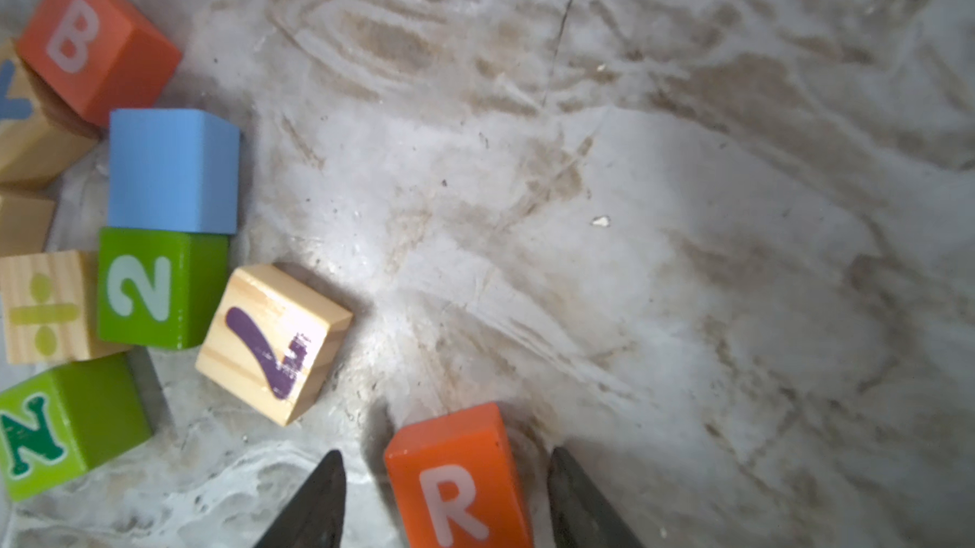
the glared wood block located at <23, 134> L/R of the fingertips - Left
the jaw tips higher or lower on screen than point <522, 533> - Higher
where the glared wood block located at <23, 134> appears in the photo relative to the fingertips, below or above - Above
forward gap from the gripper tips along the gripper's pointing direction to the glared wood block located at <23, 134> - 4.5 cm
